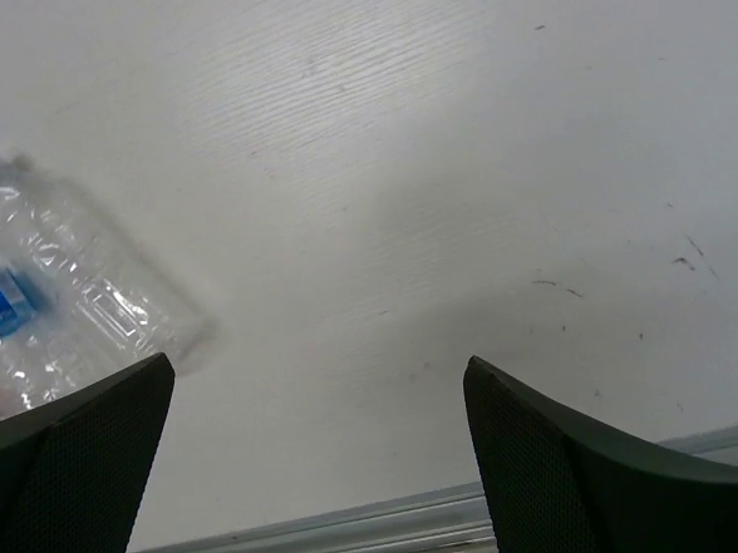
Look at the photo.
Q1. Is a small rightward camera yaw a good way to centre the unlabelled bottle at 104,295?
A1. No

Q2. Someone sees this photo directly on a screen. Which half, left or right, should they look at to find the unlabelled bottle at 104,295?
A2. Left

